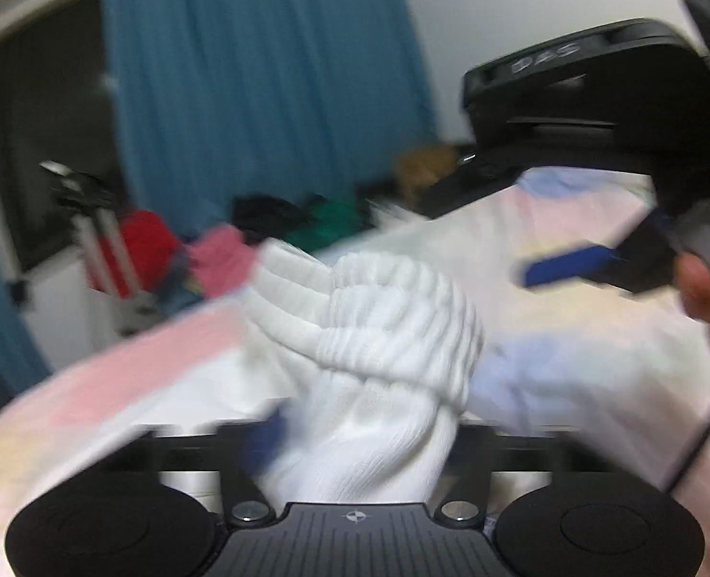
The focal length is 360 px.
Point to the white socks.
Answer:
[373, 351]

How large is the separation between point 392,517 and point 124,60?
1844 millimetres

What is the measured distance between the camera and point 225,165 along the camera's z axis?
4.844ft

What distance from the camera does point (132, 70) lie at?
115.8 cm

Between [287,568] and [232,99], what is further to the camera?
[232,99]

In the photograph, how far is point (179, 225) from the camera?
1.433m

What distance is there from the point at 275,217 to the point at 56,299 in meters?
1.154

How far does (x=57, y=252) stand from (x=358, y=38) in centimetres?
179.5

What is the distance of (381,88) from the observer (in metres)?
1.658

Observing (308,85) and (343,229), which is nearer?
(343,229)

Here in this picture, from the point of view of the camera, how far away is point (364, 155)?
1711mm

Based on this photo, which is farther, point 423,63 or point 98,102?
point 423,63

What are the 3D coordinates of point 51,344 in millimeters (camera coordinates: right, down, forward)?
(-1507, 235, 1299)

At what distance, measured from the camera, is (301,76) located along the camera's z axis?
149.1 cm

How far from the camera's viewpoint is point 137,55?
1.144 m

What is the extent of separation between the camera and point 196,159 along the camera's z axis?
4.622 ft

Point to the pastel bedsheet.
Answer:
(569,332)

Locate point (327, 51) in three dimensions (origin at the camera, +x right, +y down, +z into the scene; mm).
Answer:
(-136, -1174, 1498)

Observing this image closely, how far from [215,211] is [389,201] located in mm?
802
